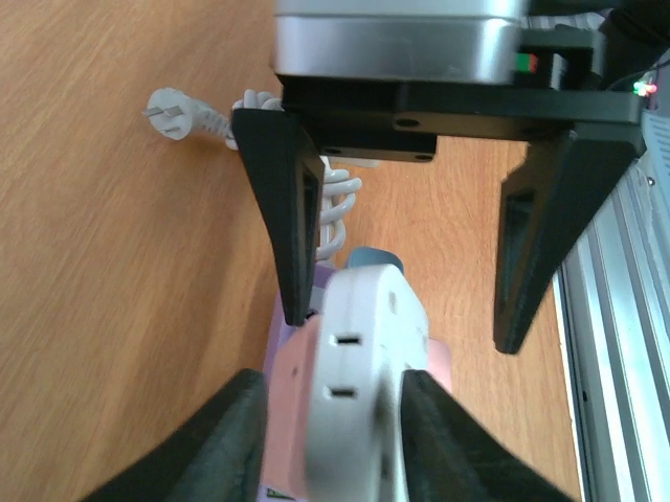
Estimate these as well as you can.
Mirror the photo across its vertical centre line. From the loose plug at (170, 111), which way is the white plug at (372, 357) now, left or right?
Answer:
left
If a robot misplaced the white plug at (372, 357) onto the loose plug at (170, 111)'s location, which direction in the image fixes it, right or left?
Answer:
right
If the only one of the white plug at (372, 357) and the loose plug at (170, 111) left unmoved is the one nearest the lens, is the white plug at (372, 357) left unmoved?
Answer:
yes
